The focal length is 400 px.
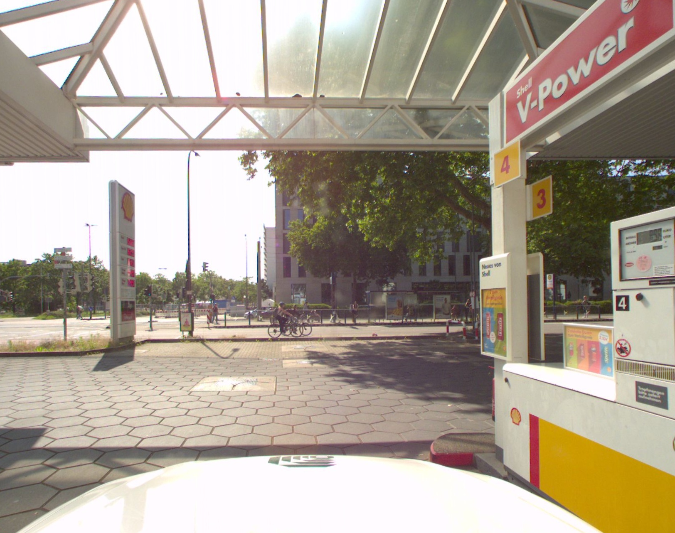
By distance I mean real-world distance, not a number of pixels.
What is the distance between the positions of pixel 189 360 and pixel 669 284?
1073 centimetres

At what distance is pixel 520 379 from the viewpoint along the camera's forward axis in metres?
3.04

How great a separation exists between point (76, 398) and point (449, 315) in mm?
28611

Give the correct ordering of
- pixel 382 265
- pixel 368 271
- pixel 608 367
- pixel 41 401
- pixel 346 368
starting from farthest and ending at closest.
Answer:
pixel 368 271, pixel 382 265, pixel 346 368, pixel 41 401, pixel 608 367

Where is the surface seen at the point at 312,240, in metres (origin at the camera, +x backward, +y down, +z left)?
(-49.36, -3.03, 3.30)

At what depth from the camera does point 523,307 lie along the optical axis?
372 centimetres

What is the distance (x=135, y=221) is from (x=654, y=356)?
1729 centimetres

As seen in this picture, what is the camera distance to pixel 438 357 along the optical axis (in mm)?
11370

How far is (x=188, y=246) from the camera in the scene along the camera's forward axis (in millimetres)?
19166

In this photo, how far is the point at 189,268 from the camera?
1915 cm

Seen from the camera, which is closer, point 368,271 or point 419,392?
point 419,392

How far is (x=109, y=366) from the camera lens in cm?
923

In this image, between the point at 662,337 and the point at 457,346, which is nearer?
the point at 662,337

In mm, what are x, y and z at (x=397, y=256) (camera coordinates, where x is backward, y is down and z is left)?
(-59053, -1192, -8139)

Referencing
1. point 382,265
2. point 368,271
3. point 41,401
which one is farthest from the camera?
point 368,271

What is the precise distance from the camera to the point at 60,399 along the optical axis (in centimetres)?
608

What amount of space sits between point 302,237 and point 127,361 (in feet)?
141

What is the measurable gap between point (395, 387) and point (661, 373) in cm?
579

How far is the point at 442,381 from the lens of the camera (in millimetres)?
8064

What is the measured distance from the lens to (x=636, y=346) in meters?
2.12

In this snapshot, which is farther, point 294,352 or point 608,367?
point 294,352

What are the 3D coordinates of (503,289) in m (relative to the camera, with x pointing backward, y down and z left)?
(-3.66, 0.21, -1.40)

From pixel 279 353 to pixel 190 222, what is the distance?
10073 mm
